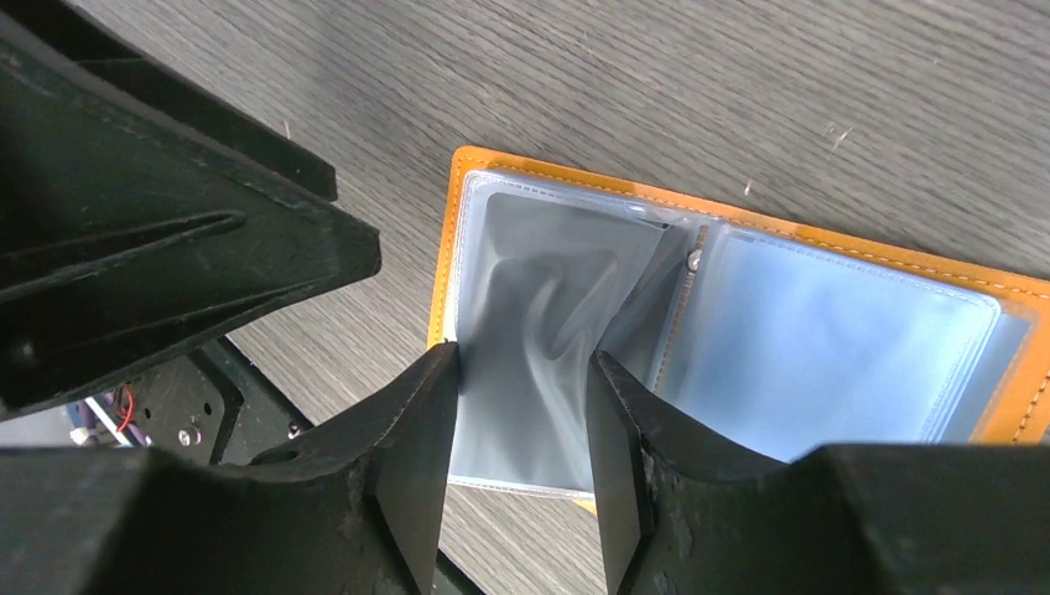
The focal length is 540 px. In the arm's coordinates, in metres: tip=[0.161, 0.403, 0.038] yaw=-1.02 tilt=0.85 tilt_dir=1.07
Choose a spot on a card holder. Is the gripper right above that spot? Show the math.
Card holder: pixel (815, 341)
Going straight down, the gripper lands at: (522, 357)
Gap right in the image ≈ 0.072 m
Gap up in the image ≈ 0.011 m
Image right, in the arm's axes = (cos(yaw), sin(yaw)) = (cos(-1.02), sin(-1.02)) = (0.523, -0.852)
Image up, in the arm's axes = (-sin(yaw), cos(yaw)) = (0.852, 0.523)
Move = gap right × image right + gap up × image up = 0.072 × (0.523, -0.852) + 0.011 × (0.852, 0.523) = (0.047, -0.056) m
New position = tip + move = (0.161, 0.403) + (0.047, -0.056) = (0.208, 0.347) m
Length of the move = √(0.047² + (-0.056)²) = 0.073 m
Lined up (within 0.02 m)? 0.073 ≥ 0.02, so no
